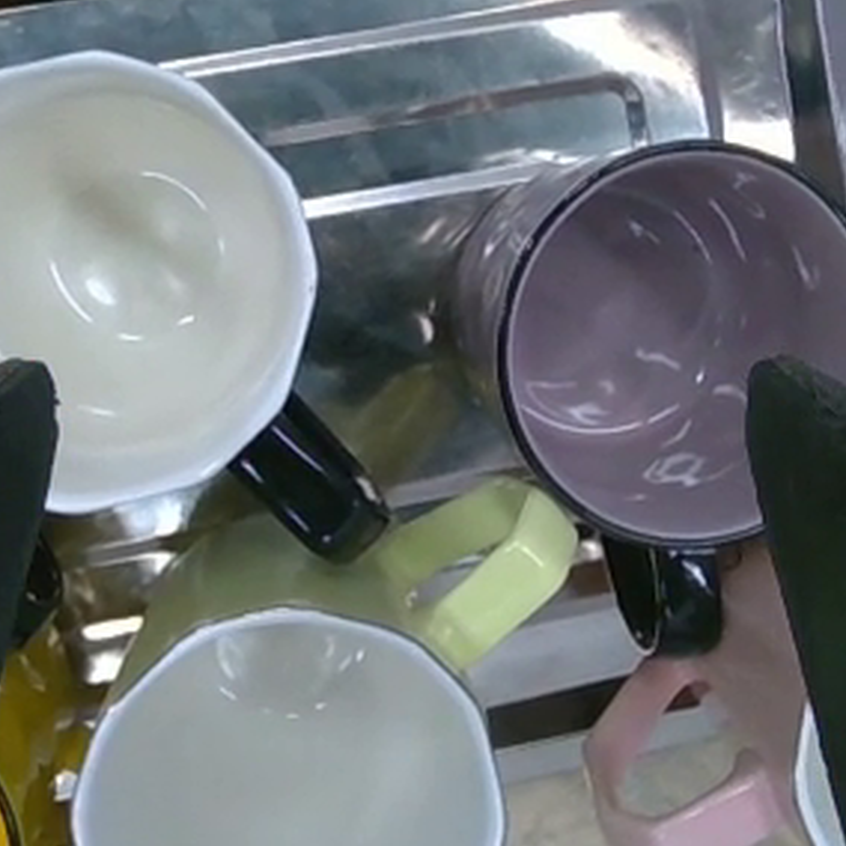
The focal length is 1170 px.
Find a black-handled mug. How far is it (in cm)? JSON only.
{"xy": [78, 269], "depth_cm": 31.0}
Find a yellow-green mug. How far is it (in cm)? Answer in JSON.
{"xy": [299, 793], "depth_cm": 27.7}
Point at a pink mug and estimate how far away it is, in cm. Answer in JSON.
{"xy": [719, 826], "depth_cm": 24.7}
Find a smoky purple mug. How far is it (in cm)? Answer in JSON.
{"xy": [671, 326], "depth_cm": 33.6}
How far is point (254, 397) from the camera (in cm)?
22.5
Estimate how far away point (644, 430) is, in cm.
32.4
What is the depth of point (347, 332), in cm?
33.4
